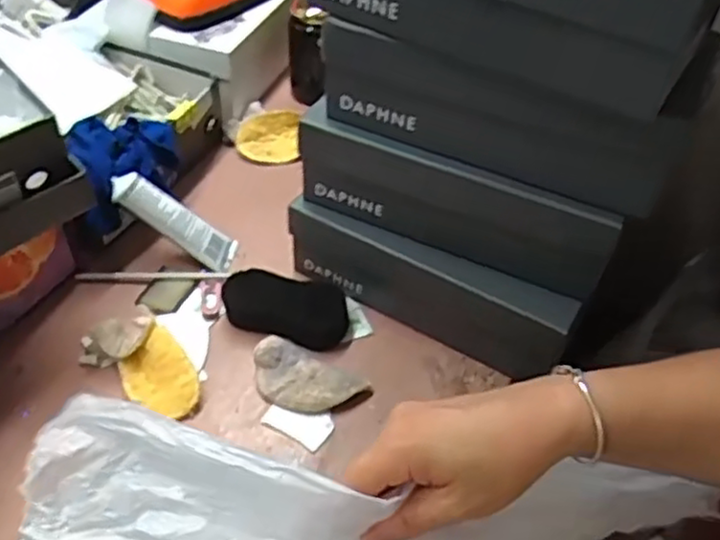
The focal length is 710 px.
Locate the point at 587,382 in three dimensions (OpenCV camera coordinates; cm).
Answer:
(12.6, 6.2, 39.3)

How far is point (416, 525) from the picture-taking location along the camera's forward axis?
0.369 m

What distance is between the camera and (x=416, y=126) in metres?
0.613

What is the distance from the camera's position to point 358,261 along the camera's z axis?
71.6 centimetres

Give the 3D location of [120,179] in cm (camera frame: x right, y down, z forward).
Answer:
(-24.4, -9.2, 72.3)

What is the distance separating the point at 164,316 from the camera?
713mm

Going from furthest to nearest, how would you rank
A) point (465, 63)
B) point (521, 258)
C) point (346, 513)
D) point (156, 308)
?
point (156, 308) → point (521, 258) → point (465, 63) → point (346, 513)

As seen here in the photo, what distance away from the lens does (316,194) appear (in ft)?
2.324

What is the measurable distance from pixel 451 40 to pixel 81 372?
451 mm

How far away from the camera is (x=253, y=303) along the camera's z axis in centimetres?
71.5

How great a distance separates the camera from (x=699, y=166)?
1062 mm

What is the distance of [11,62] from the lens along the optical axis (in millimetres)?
902

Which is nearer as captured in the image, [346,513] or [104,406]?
[346,513]

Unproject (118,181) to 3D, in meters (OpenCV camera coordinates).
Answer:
(-0.246, -0.090, 0.722)

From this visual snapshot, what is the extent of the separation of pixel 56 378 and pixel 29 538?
0.322 meters

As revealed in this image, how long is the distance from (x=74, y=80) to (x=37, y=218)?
0.348 m

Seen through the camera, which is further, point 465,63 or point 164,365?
point 164,365

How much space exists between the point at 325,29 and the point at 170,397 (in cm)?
35.4

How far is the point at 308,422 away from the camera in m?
0.648

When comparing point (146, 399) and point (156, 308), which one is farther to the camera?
point (156, 308)

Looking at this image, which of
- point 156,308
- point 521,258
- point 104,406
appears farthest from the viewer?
point 156,308

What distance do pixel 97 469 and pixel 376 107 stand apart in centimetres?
37.4

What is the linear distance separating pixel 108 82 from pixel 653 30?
0.637 metres
